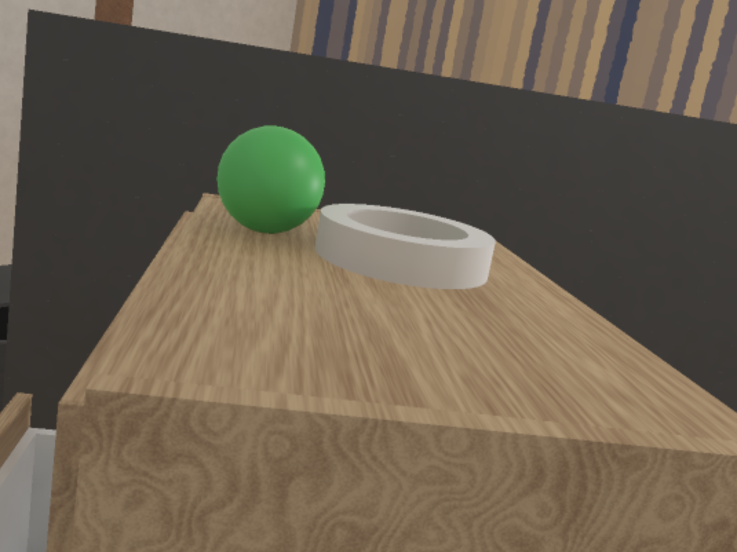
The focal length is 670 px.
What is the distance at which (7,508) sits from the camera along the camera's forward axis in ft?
1.62

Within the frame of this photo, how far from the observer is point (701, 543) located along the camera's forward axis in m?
0.24

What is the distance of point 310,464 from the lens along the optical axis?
212mm

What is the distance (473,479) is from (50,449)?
1.446 feet

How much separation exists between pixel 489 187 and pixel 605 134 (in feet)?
0.52

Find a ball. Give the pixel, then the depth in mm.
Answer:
[270, 179], 390 mm

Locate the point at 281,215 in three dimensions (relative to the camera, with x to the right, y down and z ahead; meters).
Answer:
(-0.053, -0.037, 0.402)

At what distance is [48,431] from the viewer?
54.3 centimetres

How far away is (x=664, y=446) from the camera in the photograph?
22.9cm

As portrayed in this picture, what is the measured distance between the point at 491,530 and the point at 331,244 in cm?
19.6

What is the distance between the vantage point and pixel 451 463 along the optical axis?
8.61 inches

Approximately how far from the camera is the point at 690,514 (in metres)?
0.24

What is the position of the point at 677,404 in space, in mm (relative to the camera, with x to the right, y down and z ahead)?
(119, 49, 270)

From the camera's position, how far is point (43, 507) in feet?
1.82
